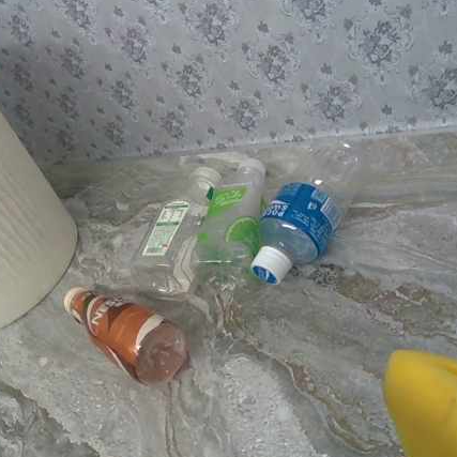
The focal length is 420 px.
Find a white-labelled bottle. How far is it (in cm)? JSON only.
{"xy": [172, 235], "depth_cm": 41.3}
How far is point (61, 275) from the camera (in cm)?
53.5
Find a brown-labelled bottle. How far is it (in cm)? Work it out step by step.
Position in the image: (128, 334)
Edge pixels: (106, 356), (140, 305)
Apparent size = √((140 - 106)² + (356 - 305)²) = 61 px
True size ≈ 5.2 cm
Distance = focal length × true size / apparent size = 420 × 5.2 / 61 = 35.8 cm
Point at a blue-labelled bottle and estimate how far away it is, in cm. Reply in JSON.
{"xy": [300, 227], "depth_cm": 36.1}
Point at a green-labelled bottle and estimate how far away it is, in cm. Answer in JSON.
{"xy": [232, 227], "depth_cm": 39.2}
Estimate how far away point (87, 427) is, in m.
0.373
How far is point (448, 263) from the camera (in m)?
0.343
